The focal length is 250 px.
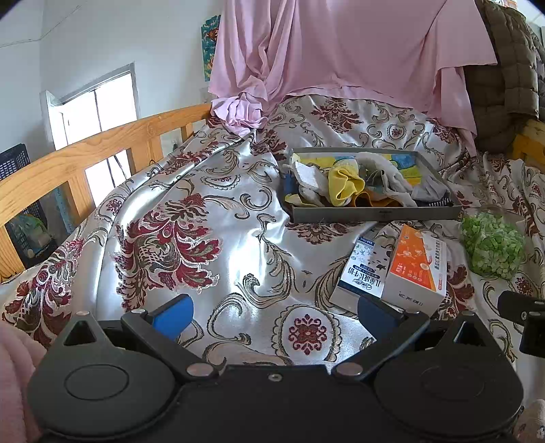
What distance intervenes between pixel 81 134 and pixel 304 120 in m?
1.782

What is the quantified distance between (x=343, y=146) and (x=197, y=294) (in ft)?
1.796

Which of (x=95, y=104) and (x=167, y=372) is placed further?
(x=95, y=104)

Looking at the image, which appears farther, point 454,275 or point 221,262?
point 454,275

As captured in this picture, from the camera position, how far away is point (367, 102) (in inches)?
28.90

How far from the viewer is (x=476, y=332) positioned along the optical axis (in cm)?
6.7

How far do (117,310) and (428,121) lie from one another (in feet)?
2.861

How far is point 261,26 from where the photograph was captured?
882 mm

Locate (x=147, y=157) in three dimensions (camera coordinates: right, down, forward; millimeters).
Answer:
(-307, -186, 534)

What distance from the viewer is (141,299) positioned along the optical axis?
229 millimetres

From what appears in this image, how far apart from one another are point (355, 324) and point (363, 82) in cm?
105.0

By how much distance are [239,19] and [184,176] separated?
1019mm

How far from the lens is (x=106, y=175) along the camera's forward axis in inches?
60.77

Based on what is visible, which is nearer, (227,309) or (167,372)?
(167,372)

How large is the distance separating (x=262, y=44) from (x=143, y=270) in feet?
3.697

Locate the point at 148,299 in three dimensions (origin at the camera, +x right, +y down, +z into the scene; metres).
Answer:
(-0.125, 0.063, 0.223)

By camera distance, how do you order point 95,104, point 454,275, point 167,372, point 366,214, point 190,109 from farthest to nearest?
point 95,104 → point 190,109 → point 366,214 → point 454,275 → point 167,372

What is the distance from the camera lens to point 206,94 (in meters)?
1.150

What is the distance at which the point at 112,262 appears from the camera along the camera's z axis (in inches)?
9.84

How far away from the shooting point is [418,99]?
859 mm

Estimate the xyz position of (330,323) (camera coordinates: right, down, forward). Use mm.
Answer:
(53, 86, 234)

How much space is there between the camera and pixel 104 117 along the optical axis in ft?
4.321

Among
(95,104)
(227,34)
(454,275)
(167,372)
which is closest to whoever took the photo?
(167,372)
